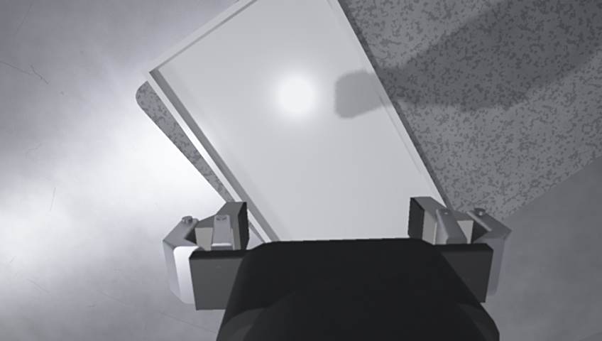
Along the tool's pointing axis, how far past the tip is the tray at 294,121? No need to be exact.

16 cm

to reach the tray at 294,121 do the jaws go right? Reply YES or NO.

NO

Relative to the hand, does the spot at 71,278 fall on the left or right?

left

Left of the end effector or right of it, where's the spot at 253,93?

left

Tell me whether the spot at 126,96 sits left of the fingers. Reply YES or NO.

YES

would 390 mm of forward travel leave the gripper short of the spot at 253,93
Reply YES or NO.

NO

